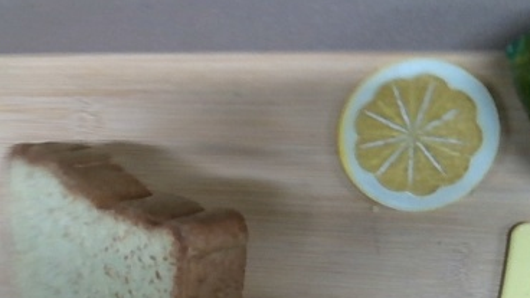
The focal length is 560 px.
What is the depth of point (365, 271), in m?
0.236
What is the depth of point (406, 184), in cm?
21.7
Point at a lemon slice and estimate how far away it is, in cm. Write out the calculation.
Location: (418, 131)
Edges: (337, 135), (499, 135)
Apparent span = 499 - 337 = 162 px
True span ≈ 5.8 cm
Depth = focal length * true span / apparent span = 560 * 5.8 / 162 = 20.0 cm
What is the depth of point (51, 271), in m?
0.190
